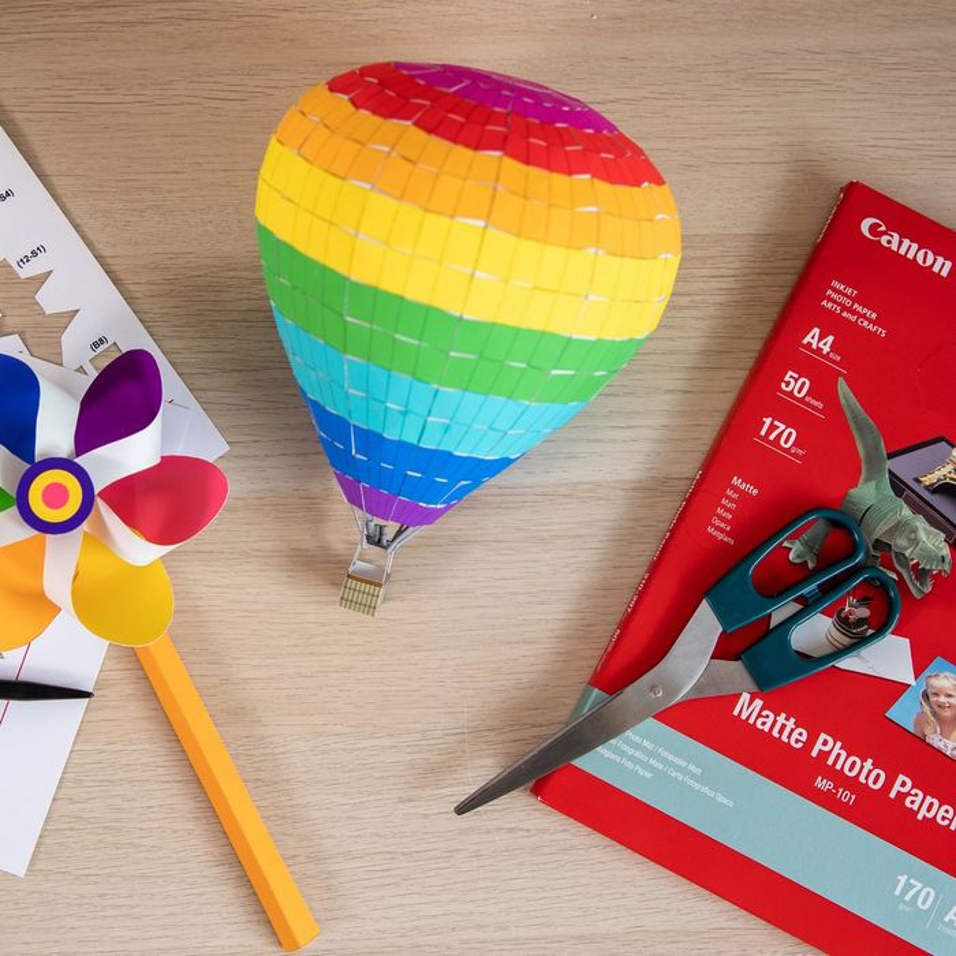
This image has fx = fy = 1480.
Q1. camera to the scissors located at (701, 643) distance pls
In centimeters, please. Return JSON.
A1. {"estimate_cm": 65}

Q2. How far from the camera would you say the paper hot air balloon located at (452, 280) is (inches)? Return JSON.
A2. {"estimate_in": 21}

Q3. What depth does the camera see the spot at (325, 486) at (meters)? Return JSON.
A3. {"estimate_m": 0.68}

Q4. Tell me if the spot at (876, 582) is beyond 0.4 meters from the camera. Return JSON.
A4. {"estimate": true}

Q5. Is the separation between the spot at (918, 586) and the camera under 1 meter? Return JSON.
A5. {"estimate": true}

